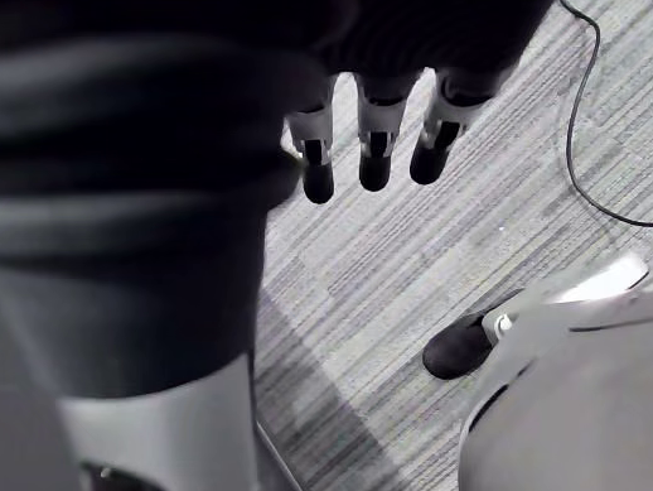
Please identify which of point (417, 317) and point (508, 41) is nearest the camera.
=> Point (508, 41).
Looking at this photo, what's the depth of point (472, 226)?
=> 652 millimeters.
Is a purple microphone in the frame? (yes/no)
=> No.
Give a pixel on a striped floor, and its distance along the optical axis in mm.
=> (538, 183), 638 millimeters
